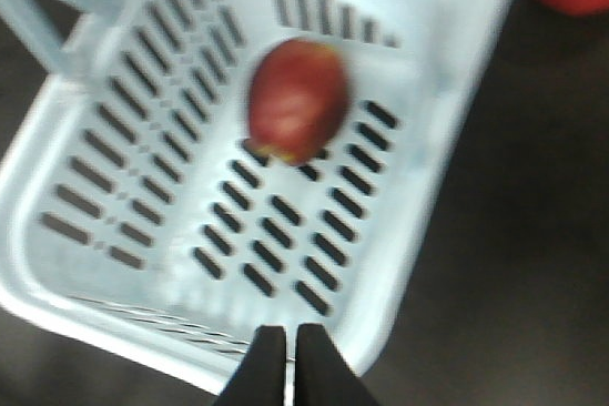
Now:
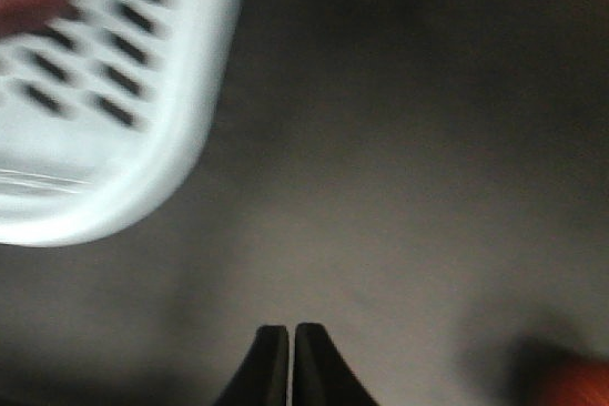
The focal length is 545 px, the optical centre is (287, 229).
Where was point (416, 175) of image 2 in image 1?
[582, 389]
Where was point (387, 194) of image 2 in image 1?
[550, 404]
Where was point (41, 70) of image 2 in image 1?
[252, 256]
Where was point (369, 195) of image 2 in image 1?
[531, 402]
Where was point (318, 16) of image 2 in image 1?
[486, 231]
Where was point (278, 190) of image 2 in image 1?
[438, 382]
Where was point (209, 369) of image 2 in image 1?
out of view
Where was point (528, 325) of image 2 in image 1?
out of view
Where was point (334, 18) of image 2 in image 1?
[501, 234]
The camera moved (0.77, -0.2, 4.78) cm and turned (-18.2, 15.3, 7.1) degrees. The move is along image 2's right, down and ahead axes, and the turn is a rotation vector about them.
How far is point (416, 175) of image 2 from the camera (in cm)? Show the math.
Match in image 1: (582, 389)
Lens distortion: small
Without the rotation = (582, 389) rotated by (18.2, -15.3, -7.1) degrees = (413, 180)
Disparity in y = 180 - 175 = 5 px, too small to triangulate
Depth ~ 33.9 cm
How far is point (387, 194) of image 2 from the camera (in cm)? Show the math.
Match in image 1: (550, 404)
Lens distortion: small
Without the rotation = (550, 404) rotated by (18.2, -15.3, -7.1) degrees = (387, 197)
Disparity in y = 197 - 194 = 3 px, too small to triangulate
Depth ~ 33.8 cm
